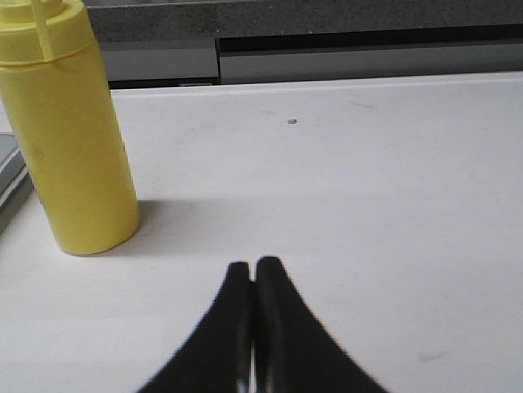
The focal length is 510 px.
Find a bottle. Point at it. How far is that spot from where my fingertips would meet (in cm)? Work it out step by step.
Where the fingertips would meet: pixel (267, 299), depth ≈ 11.7 cm
Bottle: pixel (59, 119), depth ≈ 29.8 cm
Forward = object depth − fingertip depth = 29.8 − 11.7 = 18.1 cm
Right of the fingertips ≈ -11.6 cm
Down from the fingertips ≈ -5.5 cm
Straight-line distance = √(forward² + right² + down²) = √(18.1² + (-11.6)² + (-5.5)²) = 22.2 cm
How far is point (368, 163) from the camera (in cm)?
43.2
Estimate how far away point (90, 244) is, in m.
0.35
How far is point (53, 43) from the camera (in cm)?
27.8
